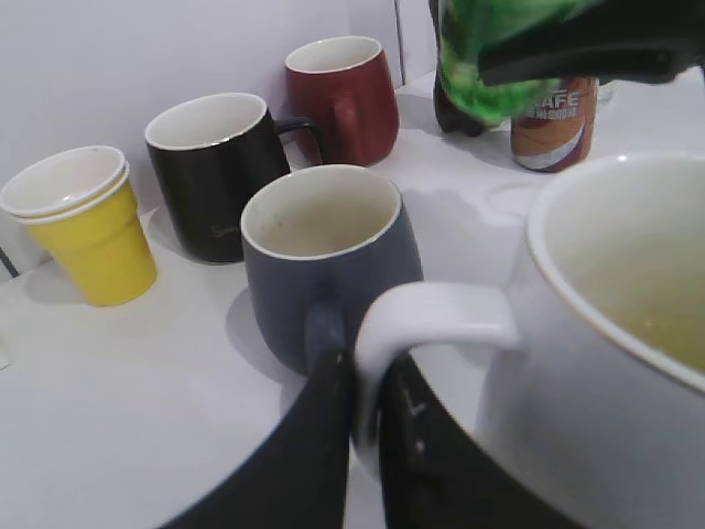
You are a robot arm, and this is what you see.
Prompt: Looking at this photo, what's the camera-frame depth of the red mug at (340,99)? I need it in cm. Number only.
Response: 40.2

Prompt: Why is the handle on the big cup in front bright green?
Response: It isn't green; it's white.

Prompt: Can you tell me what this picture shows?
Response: A group of mugs and cups in various colours stands on a white surface, with a can and a blurry green object near the top.

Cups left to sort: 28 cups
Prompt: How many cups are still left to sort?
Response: There are 28 cups left to sort.

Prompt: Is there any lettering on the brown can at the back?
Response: Yes, it has pale printed letters, including what looks like "AFE".

